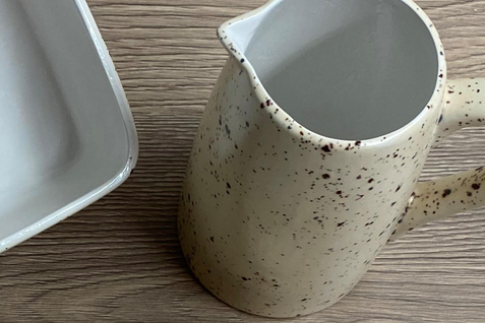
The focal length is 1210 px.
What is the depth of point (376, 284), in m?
0.433
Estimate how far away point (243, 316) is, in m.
0.425
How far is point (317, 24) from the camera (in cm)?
36.5
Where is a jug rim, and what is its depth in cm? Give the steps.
Pixel: (282, 112)
Edge pixels: (218, 35), (444, 86)
Size in pixels = sqrt((444 - 218)^2 + (86 - 35)^2) = 232 px
Real size: about 6.4 cm
Distance from the camera = focal length * real size / size in pixels = 1210 * 6.4 / 232 = 33.4 cm
